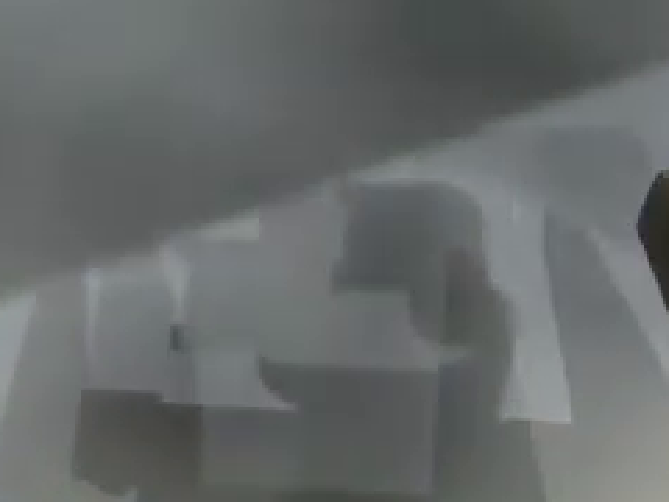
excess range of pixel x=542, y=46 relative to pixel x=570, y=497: 4 cm
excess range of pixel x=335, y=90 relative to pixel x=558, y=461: 3 cm
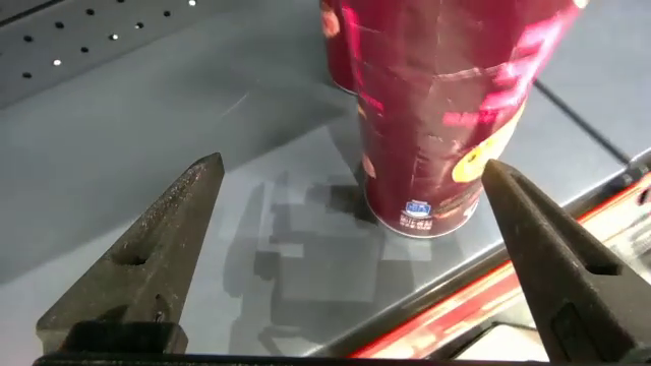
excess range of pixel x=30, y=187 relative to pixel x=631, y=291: 17 cm
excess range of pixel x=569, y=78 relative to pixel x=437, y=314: 7 cm
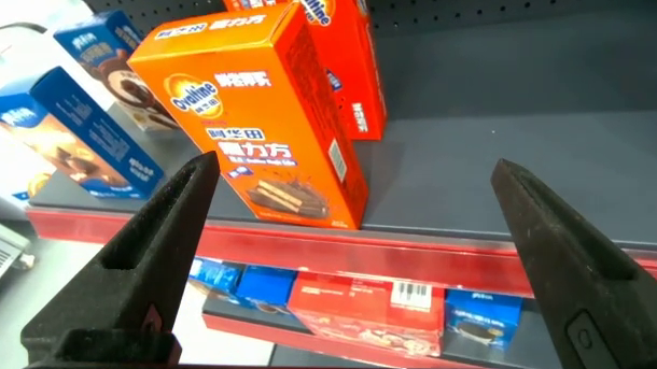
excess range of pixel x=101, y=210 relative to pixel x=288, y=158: 18 cm
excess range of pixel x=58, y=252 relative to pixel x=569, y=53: 158 cm
